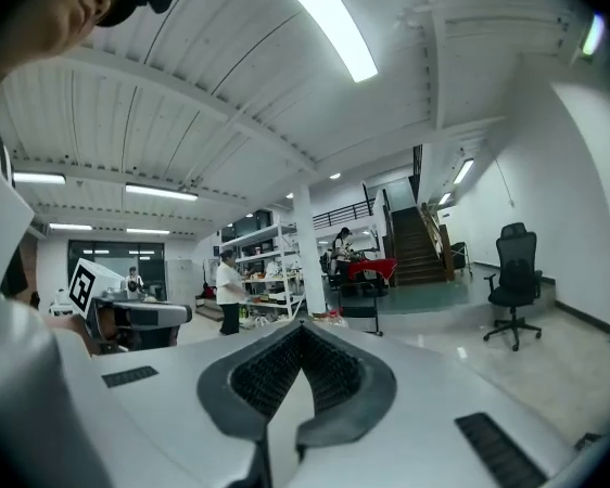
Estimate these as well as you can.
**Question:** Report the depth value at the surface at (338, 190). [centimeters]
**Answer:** 865.2 cm.

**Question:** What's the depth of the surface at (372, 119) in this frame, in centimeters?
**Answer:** 178.3 cm.

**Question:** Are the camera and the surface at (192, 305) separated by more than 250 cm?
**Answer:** Yes.

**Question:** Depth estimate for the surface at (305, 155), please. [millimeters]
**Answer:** 2488 mm.

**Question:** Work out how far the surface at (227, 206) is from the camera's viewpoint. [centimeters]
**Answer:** 401.2 cm.

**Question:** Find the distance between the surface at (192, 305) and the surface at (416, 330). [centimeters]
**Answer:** 673.0 cm.

